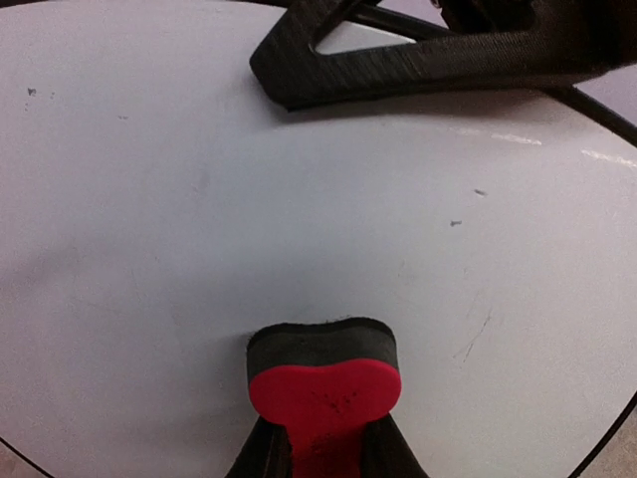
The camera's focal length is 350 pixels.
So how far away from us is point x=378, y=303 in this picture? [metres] 0.094 m
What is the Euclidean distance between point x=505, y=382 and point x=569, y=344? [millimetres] 26 mm
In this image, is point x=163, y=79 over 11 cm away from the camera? no
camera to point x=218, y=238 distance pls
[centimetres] 9.3 cm
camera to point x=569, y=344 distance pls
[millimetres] 92 mm
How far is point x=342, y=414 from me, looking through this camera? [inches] 2.9 in
